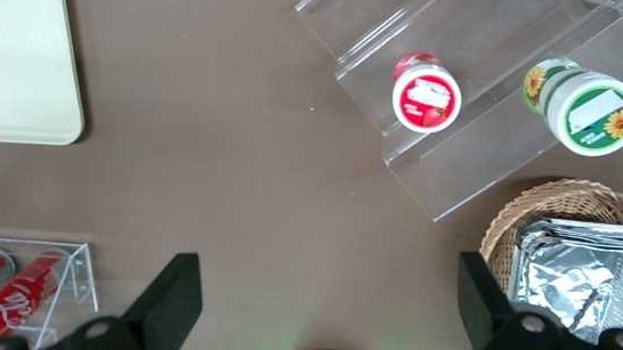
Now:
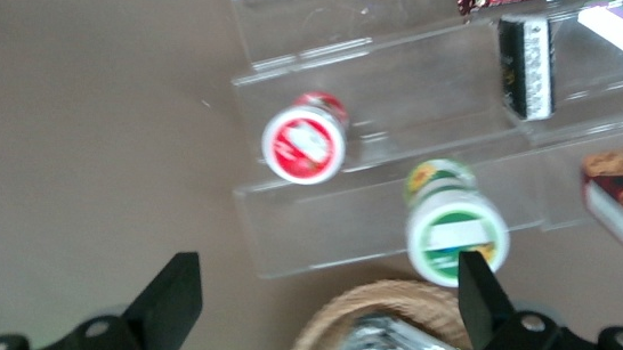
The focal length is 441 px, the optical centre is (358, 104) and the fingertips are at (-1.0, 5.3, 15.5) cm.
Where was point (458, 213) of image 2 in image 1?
[588, 92]
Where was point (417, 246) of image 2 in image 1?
[563, 135]
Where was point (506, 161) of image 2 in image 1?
[594, 39]
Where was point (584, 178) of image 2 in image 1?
out of view
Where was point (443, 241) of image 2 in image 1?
[584, 120]
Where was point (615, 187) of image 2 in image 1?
out of view
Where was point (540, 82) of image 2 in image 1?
out of view
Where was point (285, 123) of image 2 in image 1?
[405, 88]
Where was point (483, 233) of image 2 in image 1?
[617, 98]
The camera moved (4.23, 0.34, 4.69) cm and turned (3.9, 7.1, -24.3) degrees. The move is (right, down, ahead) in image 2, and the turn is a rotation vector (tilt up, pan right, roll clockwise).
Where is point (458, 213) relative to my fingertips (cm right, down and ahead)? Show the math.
Same point in image 1: (588, 92)
Lens distortion: small
With the camera's turn undone = (588, 92) rotated by (-3.9, -7.1, 24.3) degrees = (505, 201)
Disparity in x = 505 - 458 = 47 px
Pixels from centre = 505 - 358 = 147 px
Depth = (focal length × move right - pixels from centre × move ahead) / disparity = (441 × 4.23 - 147 × 4.69) / 47 = (1865.43 - 689.43) / 47 = 1176 / 47 = 25.0 cm
Right of the camera = (x - centre x) × depth / focal length = (458 - 358) × 25.0 / 441 = 5.7 cm
Down from the camera = (y - centre y) × depth / focal length = (213 - 104) × 25.0 / 441 = 6.2 cm
Offset = (right, down, depth) - fingertips = (5.7, 6.2, 25.0) - (-1.0, 5.3, 15.5) = (6.7, 0.9, 9.5) cm
Would the fingertips close on that exact spot? no
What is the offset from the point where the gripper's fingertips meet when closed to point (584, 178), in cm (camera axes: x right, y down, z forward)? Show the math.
Same point in image 1: out of view, so can't triangulate
Depth by eye ≈ 31.7 cm
Right of the camera ≈ 16.4 cm
Down from the camera ≈ 5.4 cm
Offset = (right, down, depth) - fingertips = (16.4, 5.4, 31.7) - (-1.0, 5.3, 15.5) = (17.4, 0.1, 16.2) cm
Would the fingertips close on that exact spot? no
